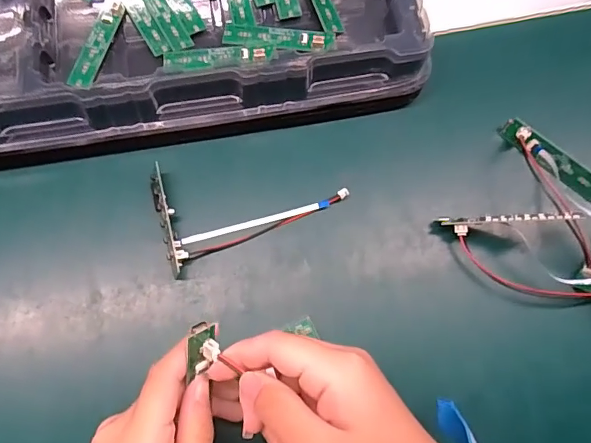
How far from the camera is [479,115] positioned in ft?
1.245

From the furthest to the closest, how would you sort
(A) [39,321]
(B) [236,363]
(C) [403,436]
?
(A) [39,321] → (B) [236,363] → (C) [403,436]

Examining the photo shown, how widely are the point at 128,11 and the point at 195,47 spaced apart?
6.1 centimetres

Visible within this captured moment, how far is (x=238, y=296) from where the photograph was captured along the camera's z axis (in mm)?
318

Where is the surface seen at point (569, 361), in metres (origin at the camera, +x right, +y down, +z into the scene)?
(0.189, 0.097, 0.330)

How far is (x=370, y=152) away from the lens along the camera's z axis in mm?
357

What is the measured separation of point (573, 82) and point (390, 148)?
6.73 inches

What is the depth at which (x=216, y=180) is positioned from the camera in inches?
13.76

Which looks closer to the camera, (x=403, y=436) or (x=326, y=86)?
(x=403, y=436)

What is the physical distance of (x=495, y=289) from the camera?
0.338 metres

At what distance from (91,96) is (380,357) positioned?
0.263 m

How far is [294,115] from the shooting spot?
1.151ft

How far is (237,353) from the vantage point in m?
0.226

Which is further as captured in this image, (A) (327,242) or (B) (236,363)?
(A) (327,242)

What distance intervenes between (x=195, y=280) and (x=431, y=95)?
0.237 meters

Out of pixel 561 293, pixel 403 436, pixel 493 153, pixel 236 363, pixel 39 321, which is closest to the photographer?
pixel 403 436

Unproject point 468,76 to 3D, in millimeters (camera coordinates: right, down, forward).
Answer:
(142, -119, 385)

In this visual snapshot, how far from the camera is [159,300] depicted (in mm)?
313

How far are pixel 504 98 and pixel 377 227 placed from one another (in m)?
0.161

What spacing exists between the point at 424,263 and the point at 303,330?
10.1 cm

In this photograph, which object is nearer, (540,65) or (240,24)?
(240,24)

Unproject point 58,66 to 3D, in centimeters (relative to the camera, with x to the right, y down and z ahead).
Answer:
(-18.1, -11.8, 33.0)

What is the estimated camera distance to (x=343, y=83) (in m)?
0.334
